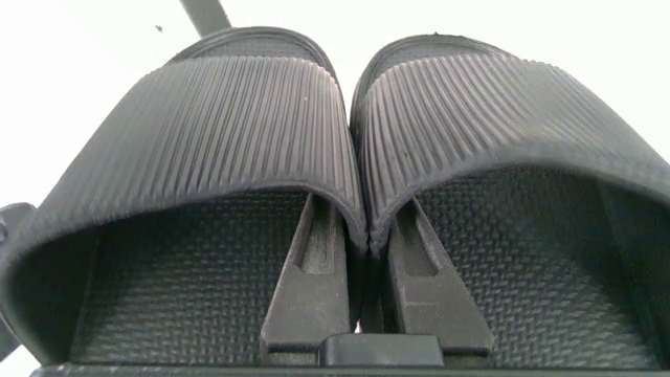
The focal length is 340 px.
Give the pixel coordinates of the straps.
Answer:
(251, 115)

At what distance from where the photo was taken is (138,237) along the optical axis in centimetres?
10.9

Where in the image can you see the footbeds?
[188, 283]
